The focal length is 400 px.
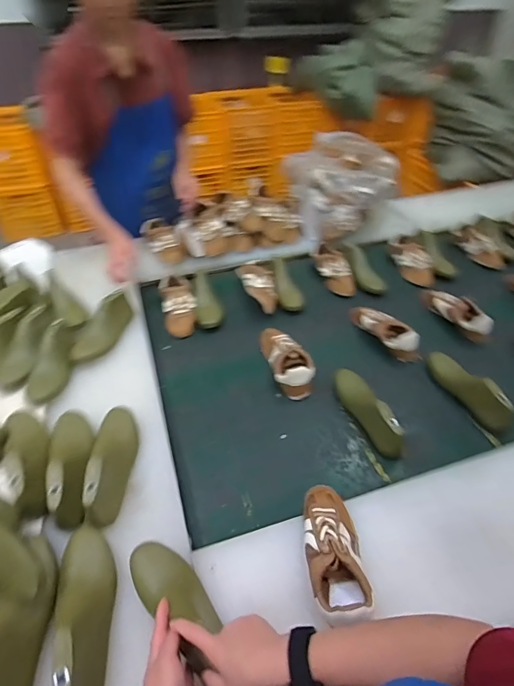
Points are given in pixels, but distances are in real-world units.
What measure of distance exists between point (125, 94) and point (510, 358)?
4.090 feet

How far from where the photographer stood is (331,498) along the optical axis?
2.173 ft

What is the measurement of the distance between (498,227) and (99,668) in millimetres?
1738

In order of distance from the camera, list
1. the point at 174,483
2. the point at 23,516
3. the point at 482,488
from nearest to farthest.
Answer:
the point at 23,516
the point at 174,483
the point at 482,488

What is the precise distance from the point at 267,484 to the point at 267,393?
21.8 cm

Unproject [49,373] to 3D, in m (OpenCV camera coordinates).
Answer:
(-0.457, 0.068, 0.877)

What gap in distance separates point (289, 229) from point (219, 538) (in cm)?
108.6

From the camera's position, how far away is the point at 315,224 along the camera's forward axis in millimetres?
1373

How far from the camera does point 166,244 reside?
1.296m

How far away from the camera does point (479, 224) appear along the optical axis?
1508 millimetres

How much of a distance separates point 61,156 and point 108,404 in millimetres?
766

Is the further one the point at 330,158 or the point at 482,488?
the point at 330,158

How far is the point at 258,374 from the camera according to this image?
3.164ft

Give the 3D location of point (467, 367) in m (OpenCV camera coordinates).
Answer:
(0.586, 0.071, 1.109)

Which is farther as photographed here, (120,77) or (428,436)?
(120,77)

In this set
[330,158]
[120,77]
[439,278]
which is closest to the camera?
[120,77]

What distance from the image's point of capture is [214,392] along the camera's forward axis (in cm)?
92.4

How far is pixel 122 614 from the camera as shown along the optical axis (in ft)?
1.811

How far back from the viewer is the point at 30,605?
1.703 ft

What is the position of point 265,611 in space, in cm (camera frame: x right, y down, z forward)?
(1.2, 38.7, 55.9)

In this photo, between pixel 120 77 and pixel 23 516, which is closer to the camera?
pixel 23 516

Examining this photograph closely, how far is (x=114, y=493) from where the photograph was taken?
652mm

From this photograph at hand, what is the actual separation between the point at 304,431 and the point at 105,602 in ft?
1.580
